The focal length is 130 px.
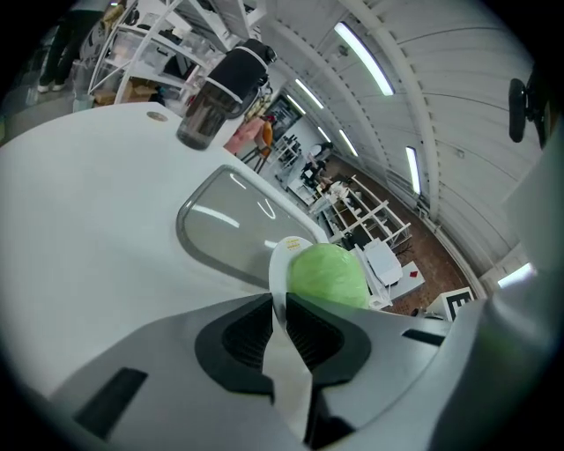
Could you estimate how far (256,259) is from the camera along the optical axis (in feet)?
0.636

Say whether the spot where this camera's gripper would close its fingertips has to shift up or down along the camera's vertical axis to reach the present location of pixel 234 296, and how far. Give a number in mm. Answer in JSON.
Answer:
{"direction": "down", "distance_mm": 28}

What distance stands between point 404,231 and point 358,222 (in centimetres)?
130.3

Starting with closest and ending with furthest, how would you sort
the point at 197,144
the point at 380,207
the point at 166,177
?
1. the point at 166,177
2. the point at 197,144
3. the point at 380,207

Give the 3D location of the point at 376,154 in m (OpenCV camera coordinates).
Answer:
(2.932, -2.183, 3.280)

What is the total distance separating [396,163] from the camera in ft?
9.386

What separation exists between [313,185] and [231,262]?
13.291ft

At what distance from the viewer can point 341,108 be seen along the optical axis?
3168 millimetres

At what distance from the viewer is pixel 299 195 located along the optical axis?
377.4cm

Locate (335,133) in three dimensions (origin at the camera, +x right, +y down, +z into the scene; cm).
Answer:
(224.2, -381.1, 462.9)

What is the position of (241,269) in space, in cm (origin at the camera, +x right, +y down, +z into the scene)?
(-5.0, 5.6, 16.3)

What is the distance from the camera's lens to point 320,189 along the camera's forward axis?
10.370 feet

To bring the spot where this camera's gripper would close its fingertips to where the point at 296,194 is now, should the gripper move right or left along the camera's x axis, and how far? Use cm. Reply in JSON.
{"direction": "right", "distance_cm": 44.3}

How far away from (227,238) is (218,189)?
0.333 feet

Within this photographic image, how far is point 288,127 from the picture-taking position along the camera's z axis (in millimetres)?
4780

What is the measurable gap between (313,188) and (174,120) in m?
3.884

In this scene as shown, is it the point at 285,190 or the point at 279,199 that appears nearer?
the point at 279,199

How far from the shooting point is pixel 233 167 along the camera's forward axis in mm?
304

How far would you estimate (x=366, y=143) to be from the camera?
11.645 ft

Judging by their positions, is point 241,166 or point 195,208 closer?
point 195,208

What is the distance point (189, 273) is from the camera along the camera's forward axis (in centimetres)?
11.7

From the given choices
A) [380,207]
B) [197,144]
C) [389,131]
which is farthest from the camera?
[380,207]

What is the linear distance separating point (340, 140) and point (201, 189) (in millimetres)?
6257

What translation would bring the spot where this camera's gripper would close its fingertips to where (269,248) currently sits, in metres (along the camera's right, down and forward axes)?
(-0.029, -0.012, 0.123)

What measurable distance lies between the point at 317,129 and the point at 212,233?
6296 mm

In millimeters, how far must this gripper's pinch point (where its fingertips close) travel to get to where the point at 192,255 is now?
107

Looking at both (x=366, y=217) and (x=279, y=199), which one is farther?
(x=366, y=217)
